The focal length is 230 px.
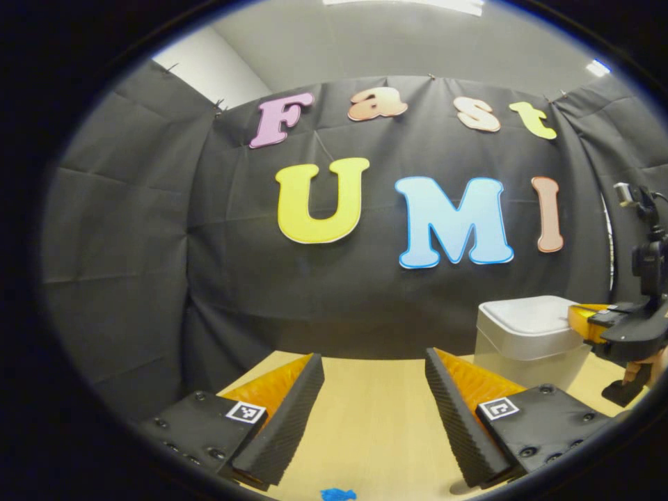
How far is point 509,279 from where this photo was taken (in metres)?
0.59

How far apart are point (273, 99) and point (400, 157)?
2.690 feet

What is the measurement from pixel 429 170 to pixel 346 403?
895mm

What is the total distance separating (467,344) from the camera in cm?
61.7

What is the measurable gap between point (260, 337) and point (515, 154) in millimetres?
1395

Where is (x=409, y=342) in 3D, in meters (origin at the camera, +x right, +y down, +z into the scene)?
(0.249, 0.359, 0.671)

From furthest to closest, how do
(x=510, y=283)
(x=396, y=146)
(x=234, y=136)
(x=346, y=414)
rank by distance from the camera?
(x=234, y=136) > (x=396, y=146) > (x=510, y=283) > (x=346, y=414)

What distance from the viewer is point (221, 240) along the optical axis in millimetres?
862

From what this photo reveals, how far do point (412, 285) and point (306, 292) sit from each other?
361 mm

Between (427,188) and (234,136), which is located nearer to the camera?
(427,188)

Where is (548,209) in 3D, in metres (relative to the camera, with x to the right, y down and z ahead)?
(0.849, -0.206, 0.566)

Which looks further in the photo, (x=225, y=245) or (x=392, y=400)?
(x=225, y=245)

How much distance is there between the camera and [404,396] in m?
0.45

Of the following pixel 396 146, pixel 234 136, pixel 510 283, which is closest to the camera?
pixel 510 283

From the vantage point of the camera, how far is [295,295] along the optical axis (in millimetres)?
770

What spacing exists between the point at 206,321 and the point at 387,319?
81.1 centimetres

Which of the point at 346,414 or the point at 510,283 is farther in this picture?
the point at 510,283

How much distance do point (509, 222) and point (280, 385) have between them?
857 millimetres

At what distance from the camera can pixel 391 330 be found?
0.69 m

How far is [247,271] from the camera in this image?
2.692 ft

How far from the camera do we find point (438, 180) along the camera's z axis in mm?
699

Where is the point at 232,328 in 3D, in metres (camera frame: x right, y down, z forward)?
(-0.452, 0.372, 0.841)

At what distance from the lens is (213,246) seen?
870mm
